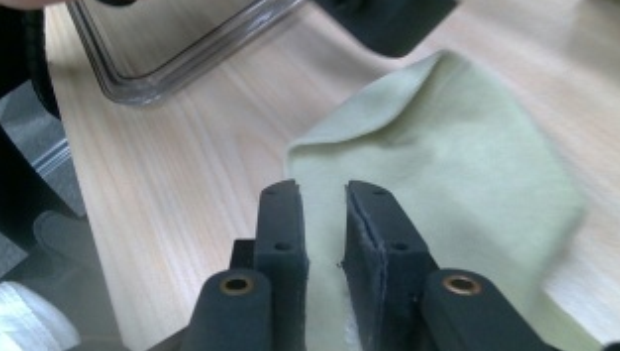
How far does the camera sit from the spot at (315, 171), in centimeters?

13.8 centimeters

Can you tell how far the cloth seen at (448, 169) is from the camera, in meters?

0.118 meters

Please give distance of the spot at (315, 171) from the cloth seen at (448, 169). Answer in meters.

0.041 meters

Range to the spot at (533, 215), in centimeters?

10.8 centimeters

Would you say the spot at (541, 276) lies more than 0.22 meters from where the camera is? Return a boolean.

false

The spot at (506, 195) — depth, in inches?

4.1 inches

